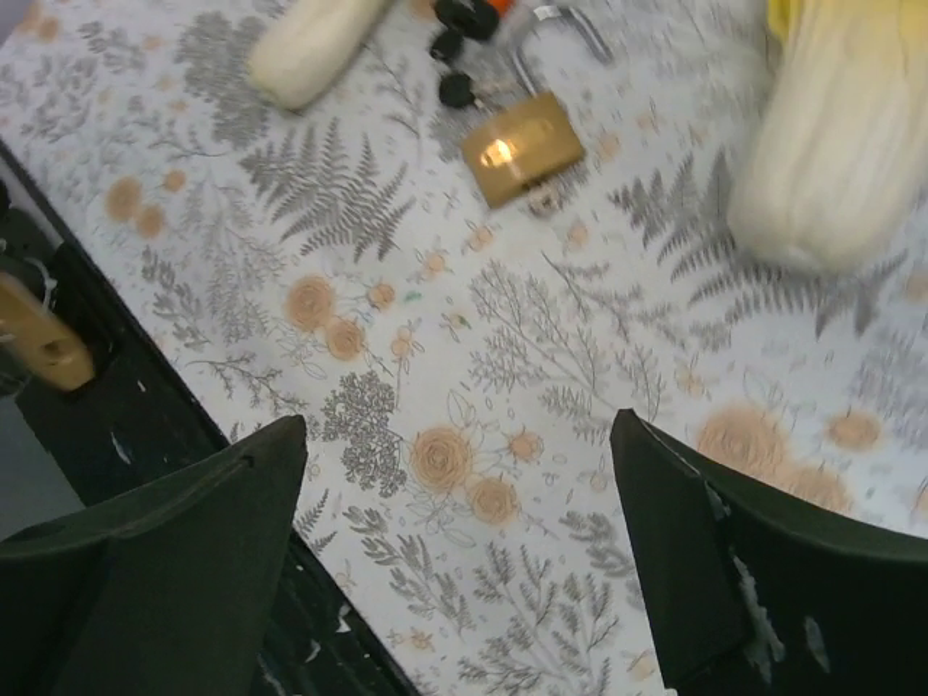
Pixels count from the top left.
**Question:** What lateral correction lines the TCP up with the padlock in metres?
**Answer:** Right by 0.039 m.

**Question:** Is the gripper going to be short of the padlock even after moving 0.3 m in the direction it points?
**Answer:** No.

